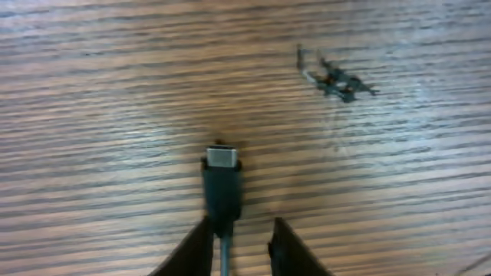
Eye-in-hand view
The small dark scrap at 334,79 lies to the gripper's right.
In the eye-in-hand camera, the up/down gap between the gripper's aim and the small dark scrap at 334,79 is 6 cm up.
